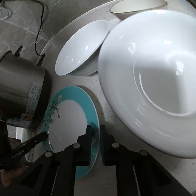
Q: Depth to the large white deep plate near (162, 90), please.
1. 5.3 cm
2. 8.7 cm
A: 2
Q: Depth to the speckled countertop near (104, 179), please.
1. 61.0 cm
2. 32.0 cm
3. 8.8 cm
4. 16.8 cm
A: 3
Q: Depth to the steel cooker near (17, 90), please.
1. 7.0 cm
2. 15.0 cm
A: 2
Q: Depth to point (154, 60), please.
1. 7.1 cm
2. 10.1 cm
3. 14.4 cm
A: 2
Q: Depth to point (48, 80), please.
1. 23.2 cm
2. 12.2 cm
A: 1
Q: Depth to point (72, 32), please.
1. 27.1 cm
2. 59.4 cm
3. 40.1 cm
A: 1
